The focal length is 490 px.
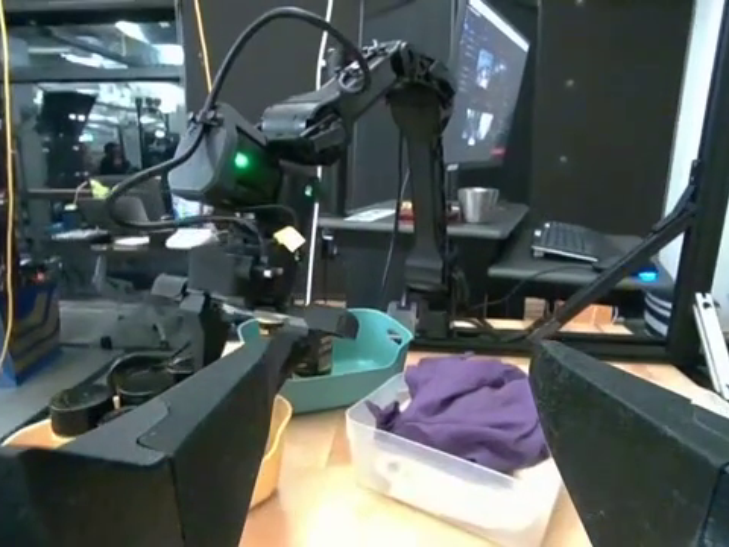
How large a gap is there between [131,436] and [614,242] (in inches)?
52.93

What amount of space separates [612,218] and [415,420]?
2994 millimetres

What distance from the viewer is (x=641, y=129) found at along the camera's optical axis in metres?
2.879

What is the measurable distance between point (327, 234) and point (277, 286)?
811 mm

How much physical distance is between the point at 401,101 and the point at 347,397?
37.5 cm

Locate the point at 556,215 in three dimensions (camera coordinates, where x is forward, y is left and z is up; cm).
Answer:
(305.4, -117.5, 35.9)

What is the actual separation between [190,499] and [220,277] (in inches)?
12.96

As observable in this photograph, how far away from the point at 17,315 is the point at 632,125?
3544mm

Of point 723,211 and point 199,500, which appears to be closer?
point 199,500

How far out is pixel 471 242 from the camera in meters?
1.056

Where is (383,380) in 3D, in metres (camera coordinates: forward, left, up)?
(0.594, -0.022, -0.129)

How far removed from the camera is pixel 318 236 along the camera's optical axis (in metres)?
1.247

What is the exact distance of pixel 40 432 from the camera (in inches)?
14.77

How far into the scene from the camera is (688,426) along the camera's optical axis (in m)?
0.067

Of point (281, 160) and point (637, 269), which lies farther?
point (637, 269)

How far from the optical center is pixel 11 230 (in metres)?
2.066

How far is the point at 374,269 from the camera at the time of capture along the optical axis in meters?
1.235

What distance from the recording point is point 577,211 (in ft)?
9.963

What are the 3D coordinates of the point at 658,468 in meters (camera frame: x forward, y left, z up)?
(0.068, -0.040, -0.027)

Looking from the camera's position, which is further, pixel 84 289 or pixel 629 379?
pixel 84 289

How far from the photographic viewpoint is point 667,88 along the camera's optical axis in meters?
2.821

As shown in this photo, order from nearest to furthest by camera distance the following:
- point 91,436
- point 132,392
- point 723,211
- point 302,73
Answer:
1. point 91,436
2. point 132,392
3. point 723,211
4. point 302,73

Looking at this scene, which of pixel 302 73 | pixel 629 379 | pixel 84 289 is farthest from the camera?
pixel 84 289
